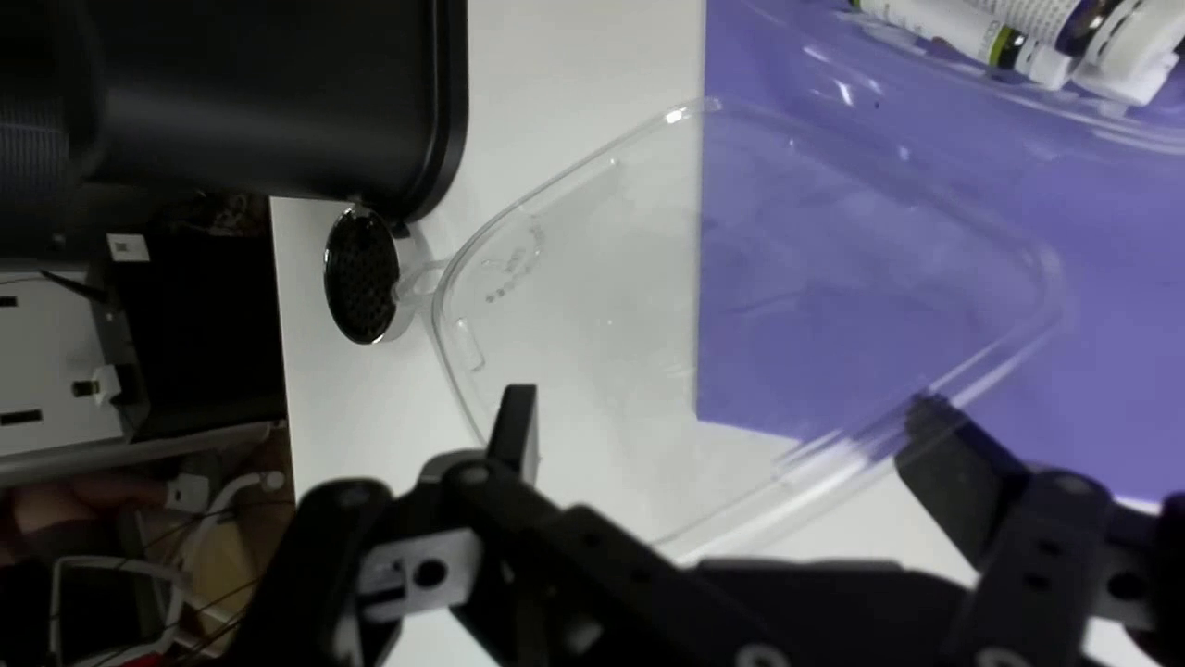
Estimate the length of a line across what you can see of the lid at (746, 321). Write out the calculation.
Physical size ≈ 19.8 cm
Opposite edges: (613, 144), (866, 479)
Apparent size = √((866 - 613)² + (479 - 144)²) = 420 px
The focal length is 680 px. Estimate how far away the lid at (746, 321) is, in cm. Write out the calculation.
Depth = focal length × physical size / apparent size = 680 × 19.8 / 420 = 32.1 cm
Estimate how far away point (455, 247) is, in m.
0.439
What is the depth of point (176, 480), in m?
2.071
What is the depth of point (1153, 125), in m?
0.211
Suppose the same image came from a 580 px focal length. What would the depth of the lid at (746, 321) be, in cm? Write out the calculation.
Depth = focal length × physical size / apparent size = 580 × 19.8 / 420 = 27.3 cm
